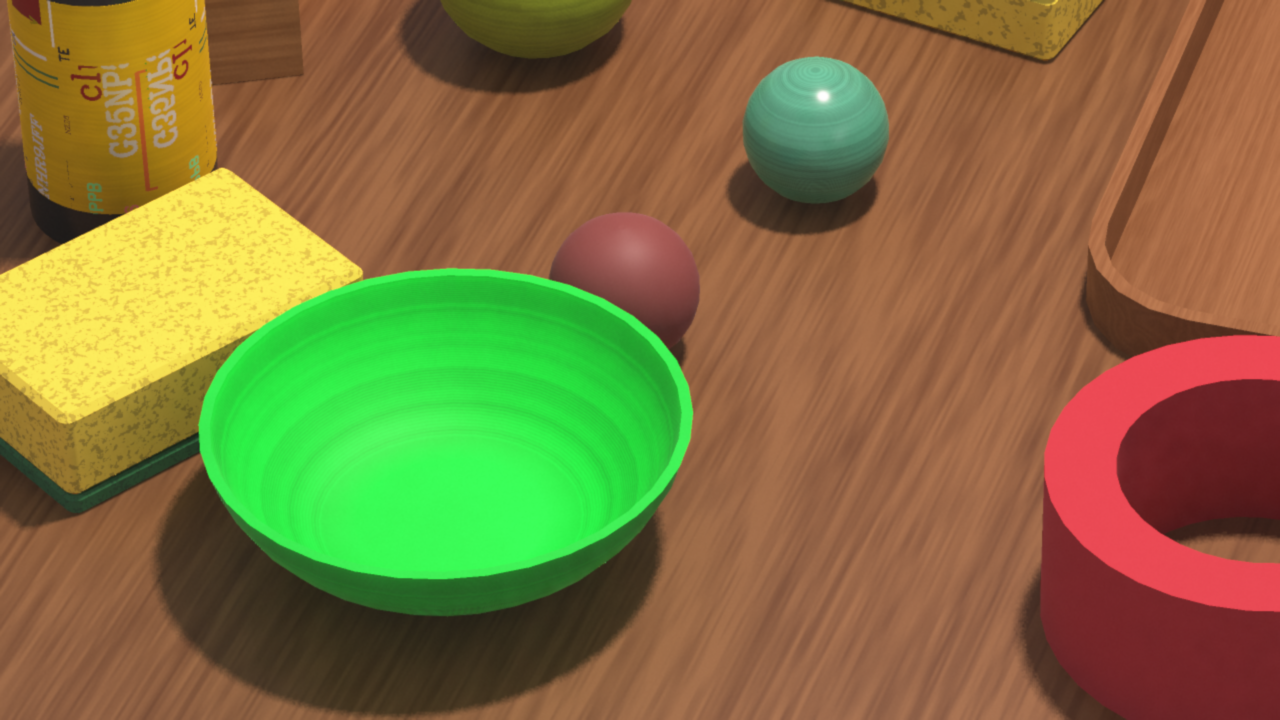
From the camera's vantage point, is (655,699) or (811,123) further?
(811,123)

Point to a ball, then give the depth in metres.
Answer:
(634, 270), 1.552 metres

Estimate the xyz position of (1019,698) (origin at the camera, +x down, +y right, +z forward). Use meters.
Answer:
(0.089, 0.099, 1.466)

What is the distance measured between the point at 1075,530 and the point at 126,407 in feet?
0.874

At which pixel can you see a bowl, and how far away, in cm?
(446, 438), 154.9 cm

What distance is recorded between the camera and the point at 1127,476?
58.56 inches

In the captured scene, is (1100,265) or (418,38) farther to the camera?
(418,38)

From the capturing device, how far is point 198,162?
1621 millimetres

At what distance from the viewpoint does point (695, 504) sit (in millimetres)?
1531

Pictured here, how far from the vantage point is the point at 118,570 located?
1.514 m

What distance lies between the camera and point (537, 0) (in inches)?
65.44

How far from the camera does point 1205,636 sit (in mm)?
1427

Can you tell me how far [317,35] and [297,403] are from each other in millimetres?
205

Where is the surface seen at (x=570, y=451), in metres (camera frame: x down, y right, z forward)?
(0.025, -0.019, 1.538)

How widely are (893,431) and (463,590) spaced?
15.9 centimetres

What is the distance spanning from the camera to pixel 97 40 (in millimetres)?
1578

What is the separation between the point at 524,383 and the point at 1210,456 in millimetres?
192

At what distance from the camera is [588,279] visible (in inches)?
61.17

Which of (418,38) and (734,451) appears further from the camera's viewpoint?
(418,38)
